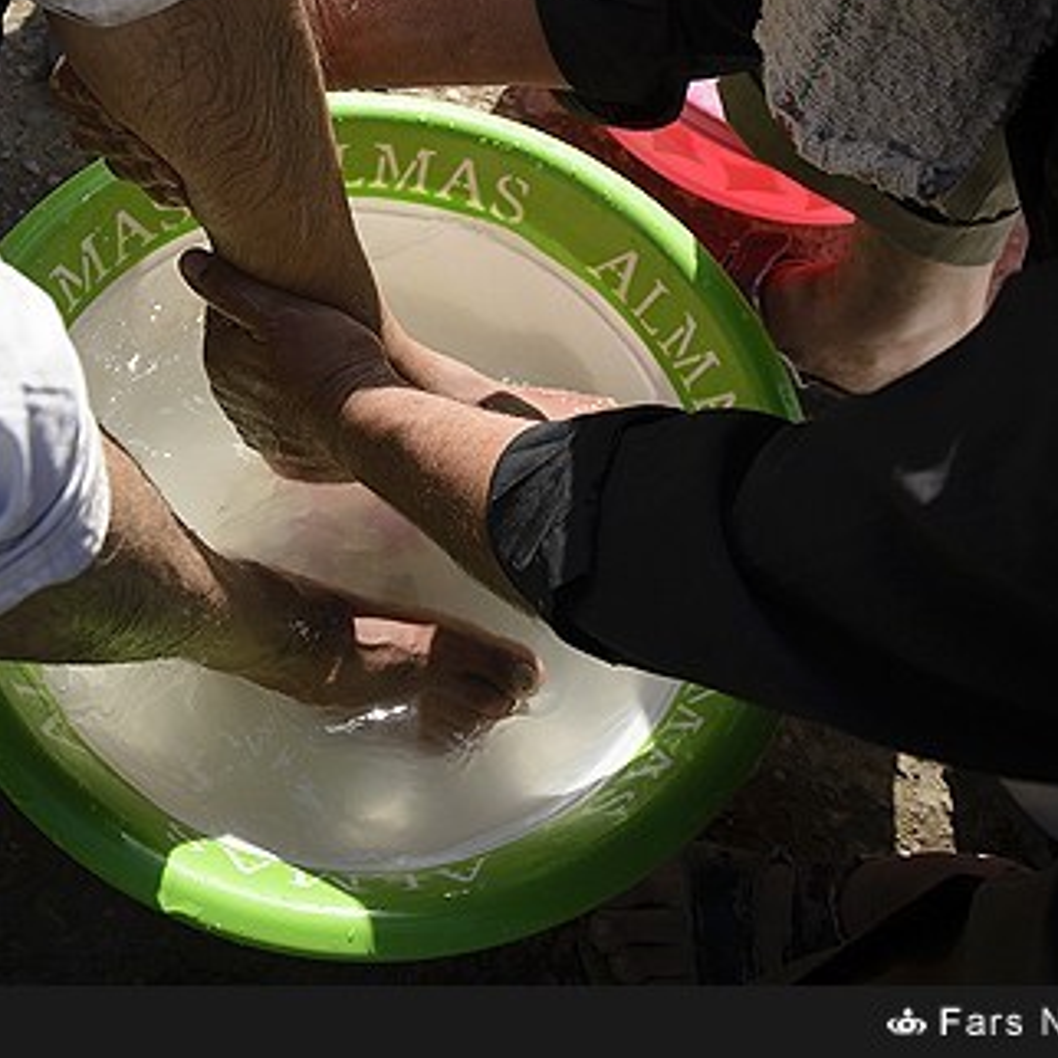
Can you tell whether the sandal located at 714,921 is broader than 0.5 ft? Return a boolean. false
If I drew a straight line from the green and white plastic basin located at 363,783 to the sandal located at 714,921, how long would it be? 0.7 ft
